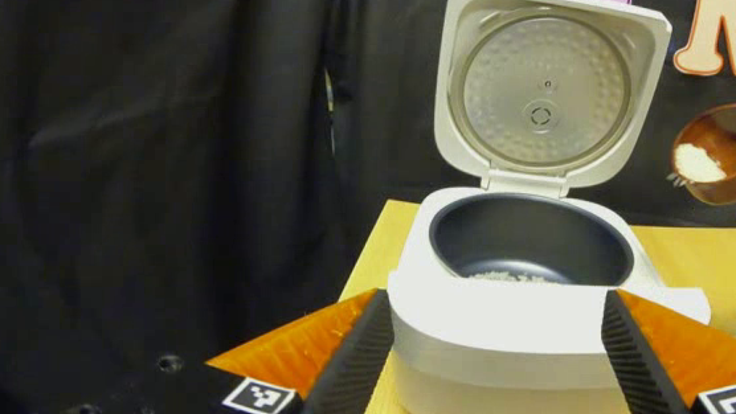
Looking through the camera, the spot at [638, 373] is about 9.1 cm away.
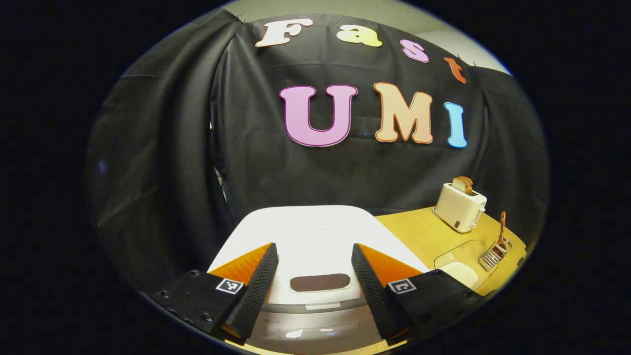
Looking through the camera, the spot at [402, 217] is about 56.9 cm away.
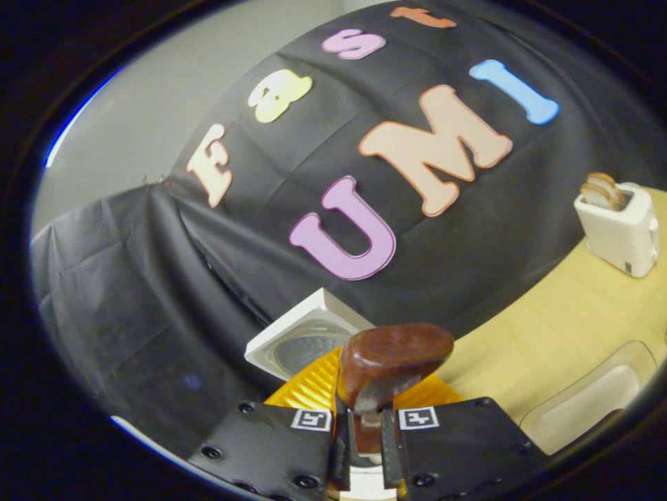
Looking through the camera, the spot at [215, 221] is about 64.6 cm away.
